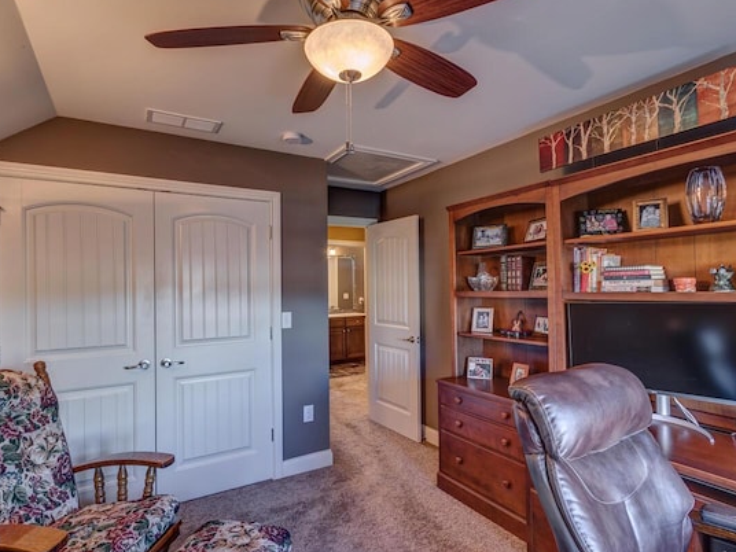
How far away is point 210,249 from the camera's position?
2.84 metres

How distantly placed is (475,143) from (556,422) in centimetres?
234

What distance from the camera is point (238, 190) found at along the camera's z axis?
9.63 feet

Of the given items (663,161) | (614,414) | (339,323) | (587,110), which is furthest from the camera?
(339,323)

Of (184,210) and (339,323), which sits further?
(339,323)

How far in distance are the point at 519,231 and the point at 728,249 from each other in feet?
3.87

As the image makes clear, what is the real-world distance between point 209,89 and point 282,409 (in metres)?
2.18

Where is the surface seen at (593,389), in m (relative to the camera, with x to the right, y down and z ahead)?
(0.70, 0.35, 1.29)

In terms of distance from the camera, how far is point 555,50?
1815 millimetres

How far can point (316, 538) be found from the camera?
2275 millimetres

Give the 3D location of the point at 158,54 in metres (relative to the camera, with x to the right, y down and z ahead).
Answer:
(-0.91, -0.97, 1.79)

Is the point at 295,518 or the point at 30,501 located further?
the point at 295,518

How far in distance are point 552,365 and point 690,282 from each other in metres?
0.76

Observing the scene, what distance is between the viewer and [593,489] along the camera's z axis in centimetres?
116

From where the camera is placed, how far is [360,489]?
2.83m

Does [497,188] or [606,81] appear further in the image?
[497,188]

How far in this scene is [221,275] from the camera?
2.87m

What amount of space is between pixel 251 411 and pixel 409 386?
145cm

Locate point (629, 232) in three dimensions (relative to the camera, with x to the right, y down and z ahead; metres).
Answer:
(1.34, -0.22, 2.13)

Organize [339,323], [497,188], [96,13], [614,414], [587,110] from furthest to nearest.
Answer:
[339,323] > [497,188] > [587,110] > [96,13] > [614,414]

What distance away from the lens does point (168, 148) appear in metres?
2.73

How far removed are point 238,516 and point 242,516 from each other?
27mm

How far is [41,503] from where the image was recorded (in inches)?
68.5
